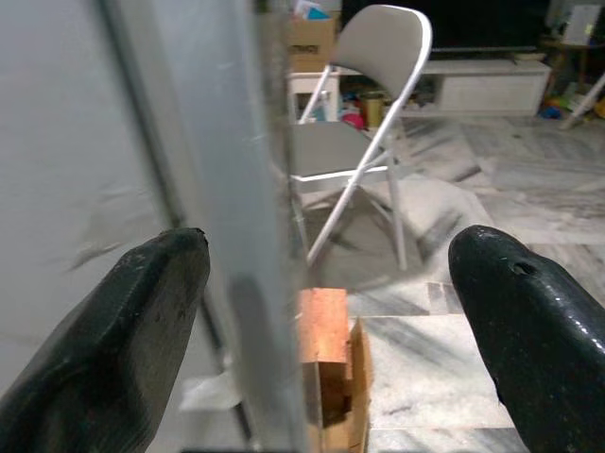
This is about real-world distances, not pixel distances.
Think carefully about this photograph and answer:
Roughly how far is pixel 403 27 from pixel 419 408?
2.925ft

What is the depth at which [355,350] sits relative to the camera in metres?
0.952

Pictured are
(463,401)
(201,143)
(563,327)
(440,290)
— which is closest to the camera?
(563,327)

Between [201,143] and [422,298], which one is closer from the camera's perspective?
[201,143]

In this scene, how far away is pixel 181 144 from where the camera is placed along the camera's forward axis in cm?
12.4

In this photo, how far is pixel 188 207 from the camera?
0.137 metres

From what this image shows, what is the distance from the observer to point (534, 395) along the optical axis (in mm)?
69

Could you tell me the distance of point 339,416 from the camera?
0.856 m

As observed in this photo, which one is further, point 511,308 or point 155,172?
point 155,172

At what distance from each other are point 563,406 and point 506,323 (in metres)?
0.017

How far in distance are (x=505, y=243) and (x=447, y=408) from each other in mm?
943

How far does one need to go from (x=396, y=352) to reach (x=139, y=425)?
3.263 ft

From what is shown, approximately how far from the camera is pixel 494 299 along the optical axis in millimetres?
80

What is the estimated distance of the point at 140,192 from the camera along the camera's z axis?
13.6 centimetres

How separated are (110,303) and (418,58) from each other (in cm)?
92.4

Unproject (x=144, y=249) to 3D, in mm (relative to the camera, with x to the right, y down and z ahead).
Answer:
(-34, 5, 81)

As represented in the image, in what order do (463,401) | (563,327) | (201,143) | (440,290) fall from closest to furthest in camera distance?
(563,327) < (201,143) < (463,401) < (440,290)

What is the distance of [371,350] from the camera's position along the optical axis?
0.990 m

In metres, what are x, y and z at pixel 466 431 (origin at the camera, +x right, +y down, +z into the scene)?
(0.354, 0.454, 0.846)

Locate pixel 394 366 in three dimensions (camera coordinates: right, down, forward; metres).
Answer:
(0.221, 0.349, 0.955)

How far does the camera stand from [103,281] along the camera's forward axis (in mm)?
72

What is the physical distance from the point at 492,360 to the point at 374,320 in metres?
1.012

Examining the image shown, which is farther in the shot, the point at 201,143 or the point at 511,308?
the point at 201,143
